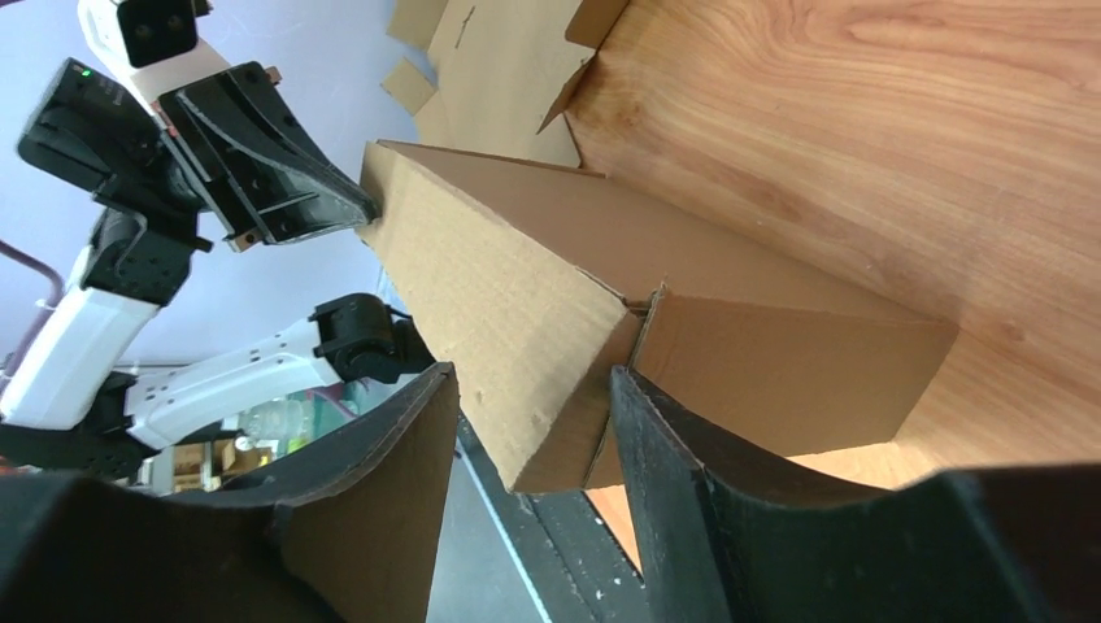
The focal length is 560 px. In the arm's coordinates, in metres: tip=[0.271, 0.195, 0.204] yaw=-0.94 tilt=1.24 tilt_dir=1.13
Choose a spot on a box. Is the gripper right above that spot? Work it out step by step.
Box: at (564, 279)
Spot straight below the gripper: (559, 375)
Error right in the image ≈ -0.004 m
Error up in the image ≈ 0.028 m
Image right, in the arm's axes = (cos(yaw), sin(yaw)) = (cos(-0.94), sin(-0.94)) = (0.590, -0.808)
Image up, in the arm's axes = (-sin(yaw), cos(yaw)) = (0.808, 0.590)
Move = error right · image right + error up · image up = -0.004 · (0.590, -0.808) + 0.028 · (0.808, 0.590) = (0.020, 0.020) m
Target = tip + move = (0.271, 0.195) + (0.020, 0.020) = (0.291, 0.215) m
Length of the move = √(0.020² + 0.020²) = 0.028 m
Lined up (within 0.02 m)? 0.028 ≥ 0.02, so no
